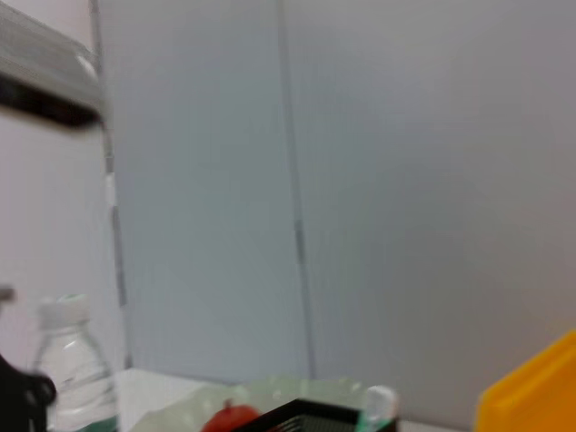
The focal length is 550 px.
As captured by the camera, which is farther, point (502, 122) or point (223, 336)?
point (223, 336)

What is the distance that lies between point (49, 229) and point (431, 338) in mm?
606

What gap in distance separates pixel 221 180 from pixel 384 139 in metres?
0.261

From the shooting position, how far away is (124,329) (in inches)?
36.43

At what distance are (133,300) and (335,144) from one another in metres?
0.481

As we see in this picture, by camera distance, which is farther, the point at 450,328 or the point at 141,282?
the point at 141,282

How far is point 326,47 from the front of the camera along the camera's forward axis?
23.87 inches

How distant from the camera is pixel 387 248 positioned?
0.571 meters

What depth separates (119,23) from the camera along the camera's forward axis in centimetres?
87.8

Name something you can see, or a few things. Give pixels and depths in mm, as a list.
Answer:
- bottle (75, 370): 378 mm

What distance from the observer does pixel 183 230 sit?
2.641 feet

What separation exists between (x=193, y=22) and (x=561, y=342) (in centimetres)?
61.8

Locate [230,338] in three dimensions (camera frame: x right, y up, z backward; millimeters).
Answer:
(-78, -166, -749)

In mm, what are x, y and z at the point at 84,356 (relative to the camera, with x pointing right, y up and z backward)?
(-140, -97, -385)

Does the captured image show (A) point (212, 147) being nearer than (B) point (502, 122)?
No

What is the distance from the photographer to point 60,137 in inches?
34.65

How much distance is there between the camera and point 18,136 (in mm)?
838

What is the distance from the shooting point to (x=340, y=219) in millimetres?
610
